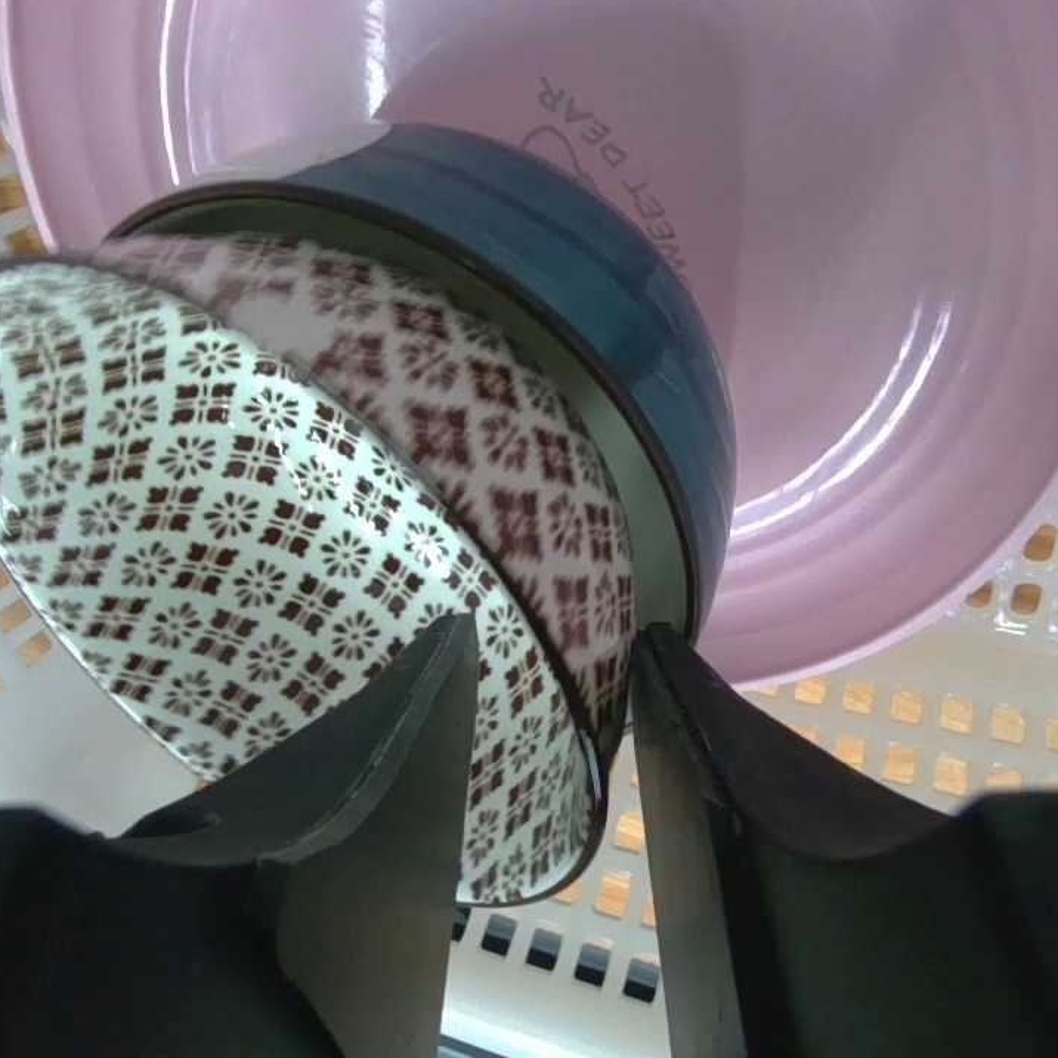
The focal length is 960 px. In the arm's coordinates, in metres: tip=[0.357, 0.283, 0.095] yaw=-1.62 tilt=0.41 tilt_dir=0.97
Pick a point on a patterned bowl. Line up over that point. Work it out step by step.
Patterned bowl: pixel (206, 594)
Spot straight below the gripper: (673, 409)
Error right in the picture ≈ -0.071 m
Error up in the picture ≈ -0.016 m
Picture right, in the arm's axes = (cos(yaw), sin(yaw)) = (cos(-1.62), sin(-1.62)) = (-0.049, -0.999)
Picture up, in the arm's axes = (-sin(yaw), cos(yaw)) = (0.999, -0.049)
Move = error right × picture right + error up × picture up = -0.071 × (-0.049, -0.999) + (-0.016) × (0.999, -0.049) = (-0.013, 0.072) m
Goal = tip + move = (0.357, 0.283) + (-0.013, 0.072) = (0.344, 0.355) m
Length of the move = √((-0.013)² + 0.072²) = 0.073 m
Already lined up (within 0.02 m)? 0.073 ≥ 0.02, so no
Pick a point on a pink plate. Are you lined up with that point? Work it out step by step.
Pink plate: pixel (875, 151)
Spot straight below the gripper: (673, 409)
Error right in the picture ≈ 0.031 m
Error up in the picture ≈ 0.057 m
Picture right, in the arm's axes = (cos(yaw), sin(yaw)) = (cos(-1.62), sin(-1.62)) = (-0.049, -0.999)
Picture up, in the arm's axes = (-sin(yaw), cos(yaw)) = (0.999, -0.049)
Move = error right × picture right + error up × picture up = 0.031 × (-0.049, -0.999) + 0.057 × (0.999, -0.049) = (0.055, -0.034) m
Goal = tip + move = (0.357, 0.283) + (0.055, -0.034) = (0.412, 0.249) m
Length of the move = √(0.055² + (-0.034)²) = 0.065 m
Lined up (within 0.02 m)? 0.065 ≥ 0.02, so no
